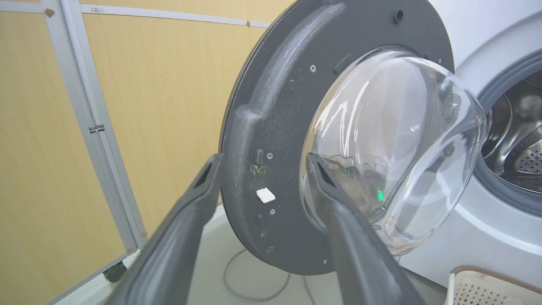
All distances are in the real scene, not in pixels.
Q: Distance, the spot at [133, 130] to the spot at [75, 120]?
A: About 13.7 cm.
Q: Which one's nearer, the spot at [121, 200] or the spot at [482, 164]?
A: The spot at [482, 164].
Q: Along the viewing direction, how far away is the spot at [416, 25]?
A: About 27.6 cm.
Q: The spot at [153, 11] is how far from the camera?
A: About 57.4 cm.
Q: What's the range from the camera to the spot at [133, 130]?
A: About 61.8 cm.
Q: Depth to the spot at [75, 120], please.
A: About 51.8 cm.
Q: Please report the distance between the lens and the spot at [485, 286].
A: About 45.9 cm.
